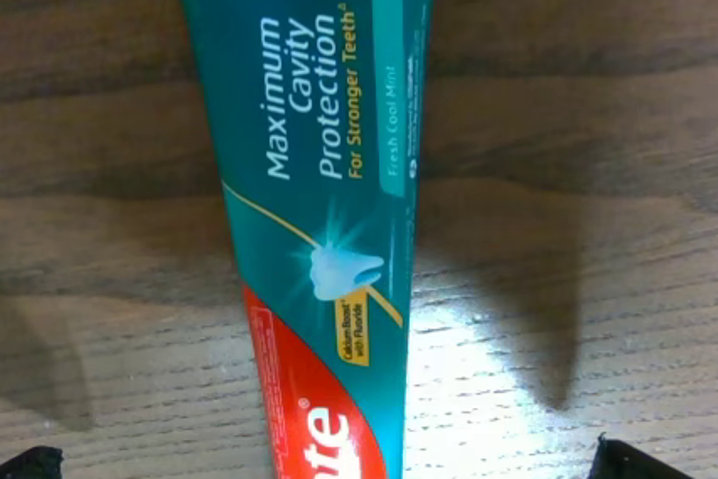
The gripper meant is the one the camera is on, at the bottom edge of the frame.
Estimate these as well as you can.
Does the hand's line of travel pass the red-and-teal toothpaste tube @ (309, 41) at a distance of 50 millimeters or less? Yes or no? No.
